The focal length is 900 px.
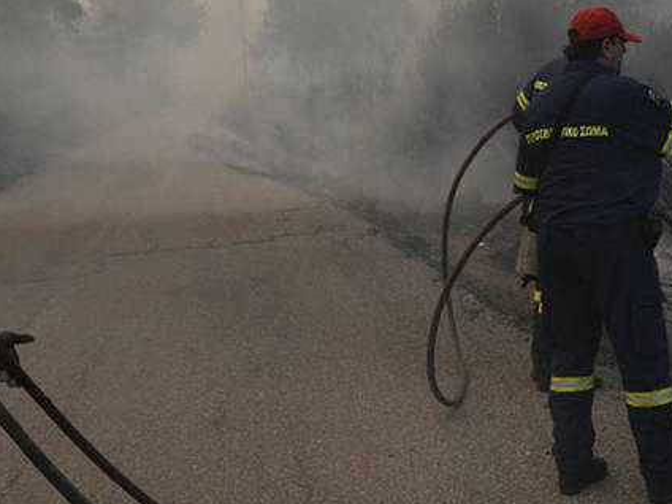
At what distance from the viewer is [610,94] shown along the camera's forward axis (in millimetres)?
3723

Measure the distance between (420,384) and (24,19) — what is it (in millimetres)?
47421

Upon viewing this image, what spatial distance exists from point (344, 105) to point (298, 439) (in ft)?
77.1

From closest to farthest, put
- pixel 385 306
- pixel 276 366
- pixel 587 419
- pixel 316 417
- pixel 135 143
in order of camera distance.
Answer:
pixel 587 419 → pixel 316 417 → pixel 276 366 → pixel 385 306 → pixel 135 143

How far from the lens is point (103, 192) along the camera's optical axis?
711 inches

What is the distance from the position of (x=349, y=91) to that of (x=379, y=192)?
10.2 meters

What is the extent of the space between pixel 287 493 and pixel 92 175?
1974 cm

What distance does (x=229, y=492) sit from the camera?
4.06 metres

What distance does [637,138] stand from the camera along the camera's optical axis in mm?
3694

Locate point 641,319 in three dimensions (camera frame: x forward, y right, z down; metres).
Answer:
(3.69, 1.24, 0.27)

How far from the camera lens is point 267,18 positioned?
57.0m

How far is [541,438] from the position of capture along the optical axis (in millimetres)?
4491

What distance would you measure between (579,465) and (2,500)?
2.57 meters

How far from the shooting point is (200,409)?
5.14 m

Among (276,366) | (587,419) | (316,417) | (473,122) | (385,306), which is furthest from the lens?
(473,122)

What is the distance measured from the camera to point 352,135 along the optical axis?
2499cm

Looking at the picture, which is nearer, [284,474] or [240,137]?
[284,474]

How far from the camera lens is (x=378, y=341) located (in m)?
6.35

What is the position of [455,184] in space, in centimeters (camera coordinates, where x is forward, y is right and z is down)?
(599, 79, -45)

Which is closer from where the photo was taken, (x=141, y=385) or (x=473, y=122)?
(x=141, y=385)

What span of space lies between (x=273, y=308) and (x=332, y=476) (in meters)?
3.37

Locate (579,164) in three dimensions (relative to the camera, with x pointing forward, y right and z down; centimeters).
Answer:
(381, 103, -37)

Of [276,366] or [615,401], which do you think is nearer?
[615,401]
